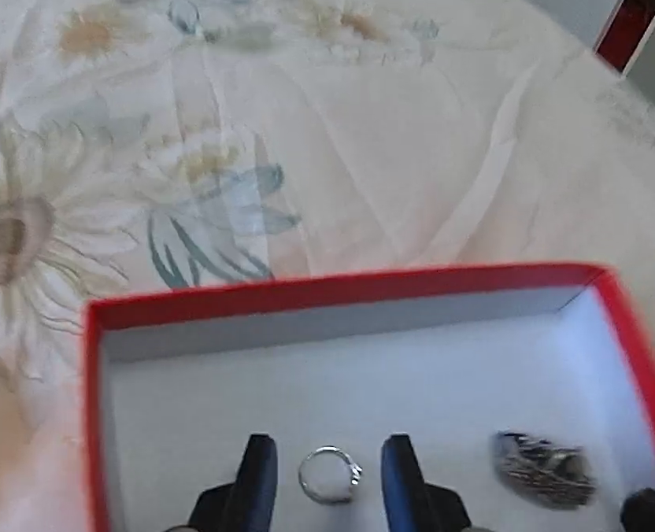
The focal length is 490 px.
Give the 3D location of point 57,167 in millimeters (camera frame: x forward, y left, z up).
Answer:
(204, 129, 51)

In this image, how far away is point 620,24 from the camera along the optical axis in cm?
107.7

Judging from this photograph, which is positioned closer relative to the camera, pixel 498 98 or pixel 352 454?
pixel 352 454

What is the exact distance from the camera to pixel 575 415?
0.181m

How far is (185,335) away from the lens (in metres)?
0.143

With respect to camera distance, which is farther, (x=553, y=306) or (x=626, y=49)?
(x=626, y=49)

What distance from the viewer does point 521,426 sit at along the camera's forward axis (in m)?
0.173

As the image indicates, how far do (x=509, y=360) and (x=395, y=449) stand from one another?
0.337 feet

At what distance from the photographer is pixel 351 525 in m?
0.139

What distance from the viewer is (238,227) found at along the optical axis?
7.73 inches

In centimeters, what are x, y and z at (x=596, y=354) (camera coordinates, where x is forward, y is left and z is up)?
(19.0, -12.0, -3.7)

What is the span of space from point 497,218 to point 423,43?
0.193 meters

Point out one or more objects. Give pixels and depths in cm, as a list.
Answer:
- red-rimmed white cardboard box [337, 289]: 14.8 cm

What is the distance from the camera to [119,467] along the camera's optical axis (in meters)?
0.130

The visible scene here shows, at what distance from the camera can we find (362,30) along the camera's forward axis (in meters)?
0.347

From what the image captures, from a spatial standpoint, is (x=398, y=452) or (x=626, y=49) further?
(x=626, y=49)

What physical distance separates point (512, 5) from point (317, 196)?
463 millimetres

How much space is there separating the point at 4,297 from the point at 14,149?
94 millimetres
